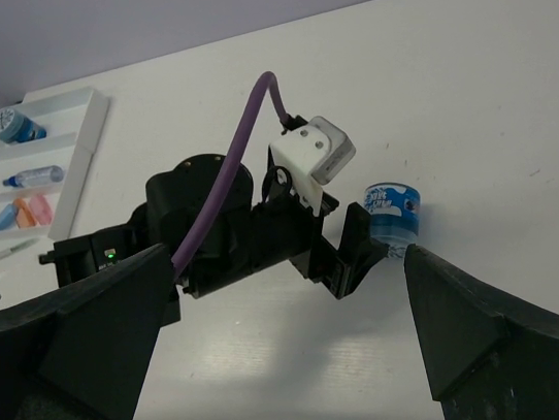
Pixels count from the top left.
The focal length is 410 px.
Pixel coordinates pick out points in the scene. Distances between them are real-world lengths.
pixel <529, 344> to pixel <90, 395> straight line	4 in.
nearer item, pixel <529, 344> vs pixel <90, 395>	Pixel <529, 344>.
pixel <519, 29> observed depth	21 in.
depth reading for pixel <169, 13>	28 in.
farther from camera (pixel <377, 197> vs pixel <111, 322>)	Pixel <377, 197>.
